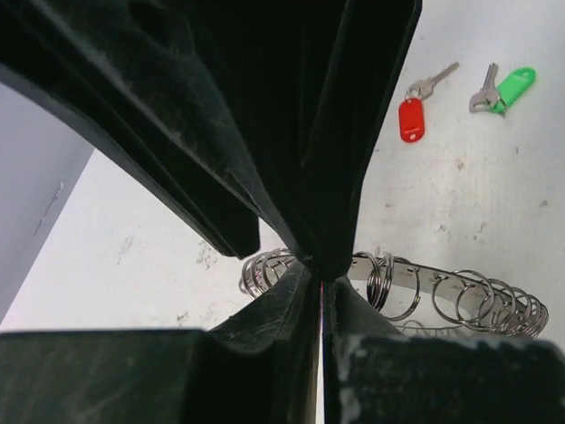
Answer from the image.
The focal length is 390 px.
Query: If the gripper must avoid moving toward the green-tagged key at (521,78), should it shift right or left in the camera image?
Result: Left
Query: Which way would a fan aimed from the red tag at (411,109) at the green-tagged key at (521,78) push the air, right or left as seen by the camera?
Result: Right
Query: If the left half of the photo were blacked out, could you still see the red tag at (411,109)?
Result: Yes
